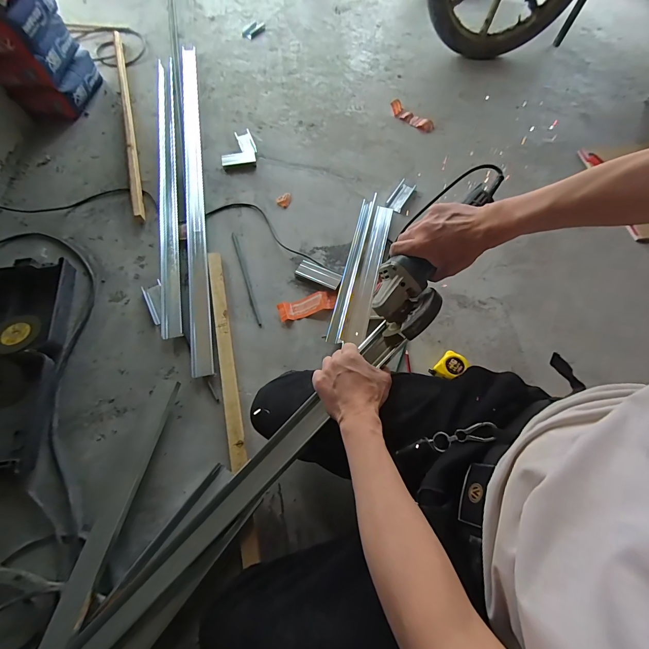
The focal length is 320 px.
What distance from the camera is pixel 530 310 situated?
0.832 meters

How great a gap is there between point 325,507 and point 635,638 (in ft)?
1.692

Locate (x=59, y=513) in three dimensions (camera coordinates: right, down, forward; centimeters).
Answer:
(-51.7, 36.9, 62.9)

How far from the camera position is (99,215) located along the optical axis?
942 millimetres

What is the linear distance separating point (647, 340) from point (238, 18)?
6.203ft

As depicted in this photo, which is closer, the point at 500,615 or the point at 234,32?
the point at 500,615

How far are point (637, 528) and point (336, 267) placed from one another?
2.454 ft

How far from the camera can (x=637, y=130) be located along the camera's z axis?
45.65 inches

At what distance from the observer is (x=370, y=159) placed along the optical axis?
3.473 feet

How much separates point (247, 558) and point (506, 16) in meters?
2.260

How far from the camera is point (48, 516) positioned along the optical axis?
626mm

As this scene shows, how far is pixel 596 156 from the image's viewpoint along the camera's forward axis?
1041 millimetres

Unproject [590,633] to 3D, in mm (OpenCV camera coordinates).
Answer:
(167, 194, 203)

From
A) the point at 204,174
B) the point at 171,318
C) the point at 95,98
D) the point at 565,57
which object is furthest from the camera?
the point at 565,57

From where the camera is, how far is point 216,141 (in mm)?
1074

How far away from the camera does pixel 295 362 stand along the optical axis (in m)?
0.776

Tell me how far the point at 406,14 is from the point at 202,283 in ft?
5.029

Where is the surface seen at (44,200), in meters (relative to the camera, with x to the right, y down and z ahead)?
(-0.821, -0.362, 0.943)

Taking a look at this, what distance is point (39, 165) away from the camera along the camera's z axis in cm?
100.1

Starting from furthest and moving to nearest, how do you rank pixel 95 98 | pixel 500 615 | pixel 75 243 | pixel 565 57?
pixel 565 57
pixel 95 98
pixel 75 243
pixel 500 615

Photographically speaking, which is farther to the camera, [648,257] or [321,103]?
[321,103]

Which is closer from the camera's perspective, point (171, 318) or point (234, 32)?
point (171, 318)

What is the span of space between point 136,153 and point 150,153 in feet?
0.141
